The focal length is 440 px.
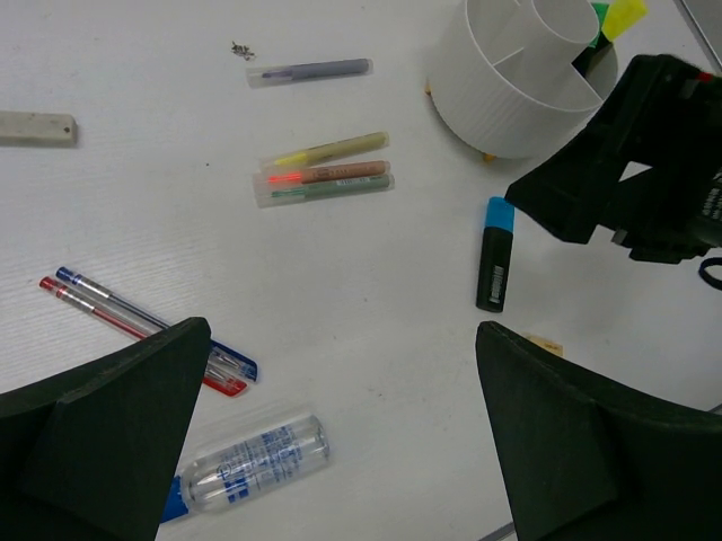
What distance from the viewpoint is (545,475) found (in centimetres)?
9.5

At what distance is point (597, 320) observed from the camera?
0.41m

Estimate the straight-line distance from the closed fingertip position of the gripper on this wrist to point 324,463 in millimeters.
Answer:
176

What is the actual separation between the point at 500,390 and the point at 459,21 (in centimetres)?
32.8

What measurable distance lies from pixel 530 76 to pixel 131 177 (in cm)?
32.8

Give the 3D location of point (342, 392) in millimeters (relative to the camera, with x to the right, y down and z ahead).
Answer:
(-10, 84, 321)

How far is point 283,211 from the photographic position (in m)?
0.35

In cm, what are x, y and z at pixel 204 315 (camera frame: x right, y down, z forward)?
(-10.7, 2.7, 31.1)

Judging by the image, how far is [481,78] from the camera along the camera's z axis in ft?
1.13

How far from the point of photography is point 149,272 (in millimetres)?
308

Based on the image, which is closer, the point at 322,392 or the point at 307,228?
the point at 322,392

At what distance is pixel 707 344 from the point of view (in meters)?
0.44

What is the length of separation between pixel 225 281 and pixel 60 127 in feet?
0.53

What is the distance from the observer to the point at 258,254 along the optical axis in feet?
1.10

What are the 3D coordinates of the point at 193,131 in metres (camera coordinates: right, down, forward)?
(-0.130, -0.116, 0.350)

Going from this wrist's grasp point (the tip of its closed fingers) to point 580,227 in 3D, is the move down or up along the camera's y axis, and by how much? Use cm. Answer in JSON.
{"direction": "up", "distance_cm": 4.5}

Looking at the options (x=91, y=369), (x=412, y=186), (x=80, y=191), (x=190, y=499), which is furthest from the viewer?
(x=412, y=186)

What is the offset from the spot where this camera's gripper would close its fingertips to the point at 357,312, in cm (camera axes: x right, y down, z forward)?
(0.6, 1.1, 19.3)

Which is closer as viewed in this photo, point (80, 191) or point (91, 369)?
point (91, 369)

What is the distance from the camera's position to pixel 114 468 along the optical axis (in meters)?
0.09

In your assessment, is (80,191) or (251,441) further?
(80,191)

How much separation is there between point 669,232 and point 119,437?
0.879 ft

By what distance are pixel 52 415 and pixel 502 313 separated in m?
0.35

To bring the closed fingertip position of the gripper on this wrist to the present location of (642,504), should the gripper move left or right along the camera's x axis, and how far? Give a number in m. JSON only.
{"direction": "right", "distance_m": 0.048}

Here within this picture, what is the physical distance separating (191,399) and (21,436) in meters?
0.07

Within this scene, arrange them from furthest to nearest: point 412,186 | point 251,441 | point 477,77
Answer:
point 412,186
point 477,77
point 251,441

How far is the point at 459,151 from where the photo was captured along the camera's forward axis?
1.375 feet
